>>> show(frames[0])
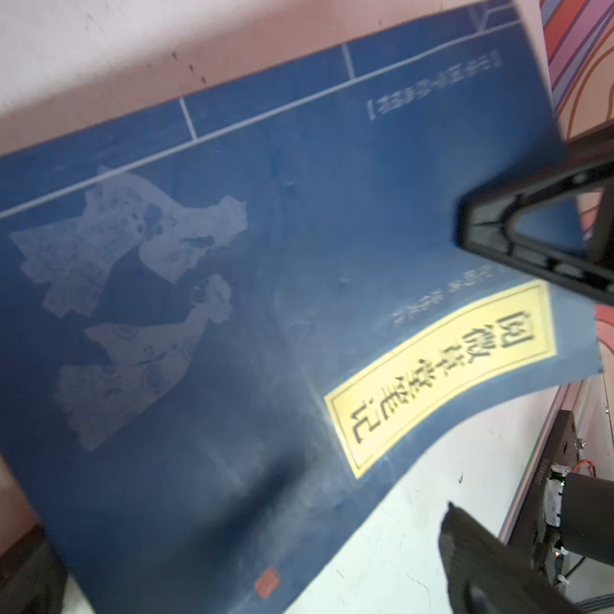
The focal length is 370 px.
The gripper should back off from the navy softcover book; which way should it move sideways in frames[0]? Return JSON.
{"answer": "right"}
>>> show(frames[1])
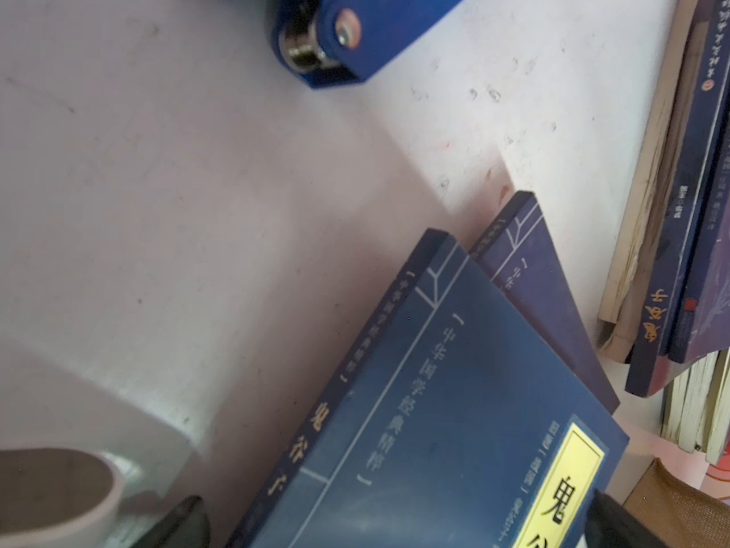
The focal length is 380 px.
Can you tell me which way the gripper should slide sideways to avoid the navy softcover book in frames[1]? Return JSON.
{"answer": "left"}
